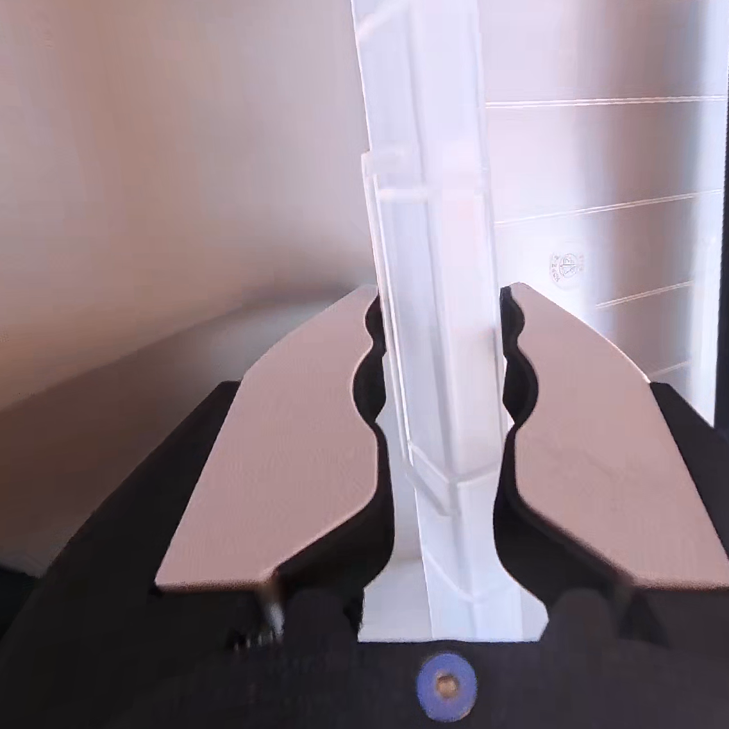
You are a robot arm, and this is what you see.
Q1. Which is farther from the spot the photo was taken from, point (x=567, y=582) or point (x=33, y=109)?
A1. point (x=33, y=109)

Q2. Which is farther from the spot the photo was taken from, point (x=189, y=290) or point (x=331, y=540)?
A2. point (x=189, y=290)

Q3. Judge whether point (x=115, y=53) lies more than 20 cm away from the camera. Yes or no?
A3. no

